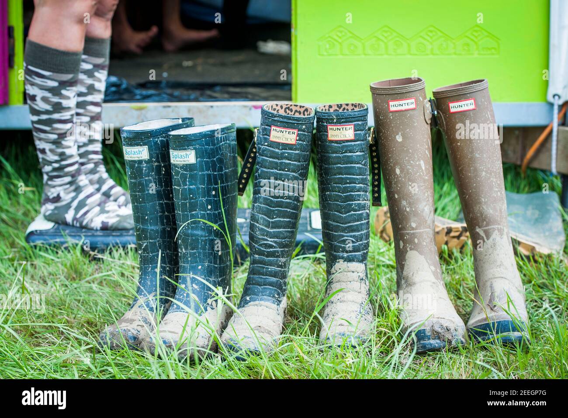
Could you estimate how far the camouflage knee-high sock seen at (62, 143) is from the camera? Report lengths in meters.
Depth: 1.740 meters.
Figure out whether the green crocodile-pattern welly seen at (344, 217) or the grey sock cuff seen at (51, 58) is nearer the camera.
I'd say the green crocodile-pattern welly.
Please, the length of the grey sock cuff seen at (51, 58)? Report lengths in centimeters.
About 11.5 centimeters, I think.
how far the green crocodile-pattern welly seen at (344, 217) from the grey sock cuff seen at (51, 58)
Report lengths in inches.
approx 28.6 inches
